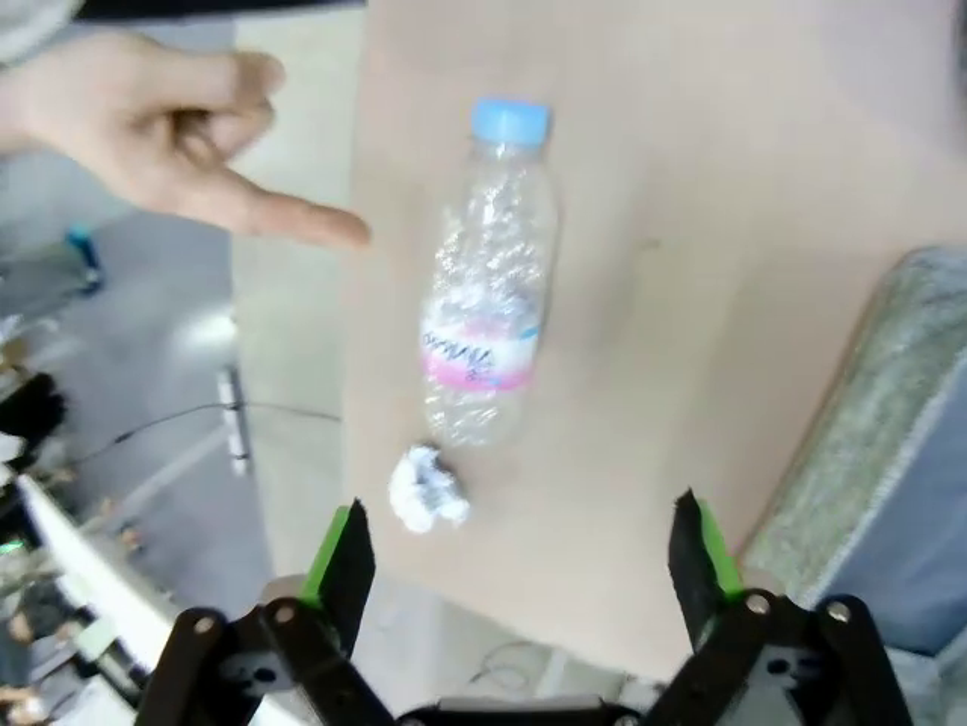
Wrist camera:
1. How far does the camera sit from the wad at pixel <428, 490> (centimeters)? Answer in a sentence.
Measured from the camera, the wad at pixel <428, 490> is 35.0 centimeters away.
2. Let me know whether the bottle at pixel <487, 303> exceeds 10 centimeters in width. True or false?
false
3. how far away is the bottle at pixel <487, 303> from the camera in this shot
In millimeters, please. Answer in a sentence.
Relative to the camera, the bottle at pixel <487, 303> sits at a depth of 245 millimeters.
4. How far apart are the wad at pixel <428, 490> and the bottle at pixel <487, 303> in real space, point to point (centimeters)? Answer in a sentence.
Taking depth into account, the wad at pixel <428, 490> and the bottle at pixel <487, 303> are 15.6 centimeters apart.
